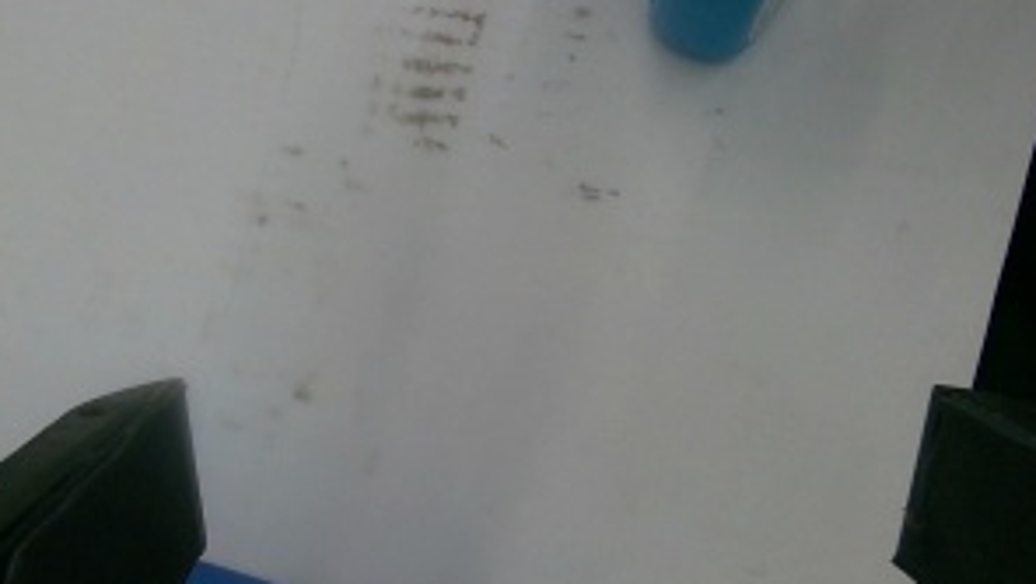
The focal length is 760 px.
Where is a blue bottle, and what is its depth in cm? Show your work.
Pixel: (712, 5)
Edges: (652, 13), (768, 13)
Apparent span = 768 - 652 = 116 px
Physical span: about 4.3 cm
Distance from the camera = focal length * physical span / apparent span = 760 * 4.3 / 116 = 28.2 cm
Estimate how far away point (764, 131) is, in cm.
30.3
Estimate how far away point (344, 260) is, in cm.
31.8
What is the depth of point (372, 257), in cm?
31.6
